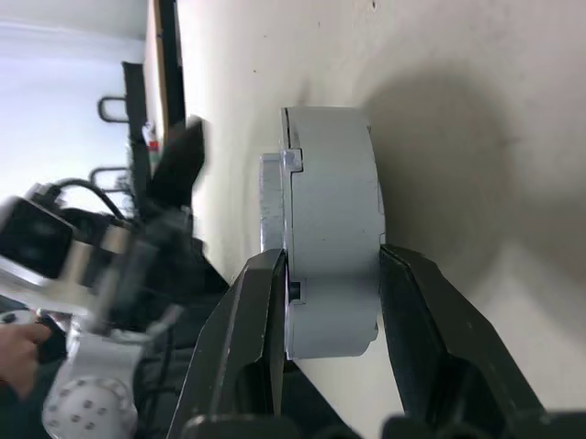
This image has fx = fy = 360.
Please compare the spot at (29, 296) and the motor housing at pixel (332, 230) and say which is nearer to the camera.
motor housing at pixel (332, 230)
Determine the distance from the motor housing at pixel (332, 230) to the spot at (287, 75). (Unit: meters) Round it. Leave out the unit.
0.14
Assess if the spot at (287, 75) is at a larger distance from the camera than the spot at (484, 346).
yep
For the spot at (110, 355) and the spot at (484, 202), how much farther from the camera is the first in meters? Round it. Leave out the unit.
0.16
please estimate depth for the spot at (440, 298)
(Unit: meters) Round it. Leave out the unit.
0.07
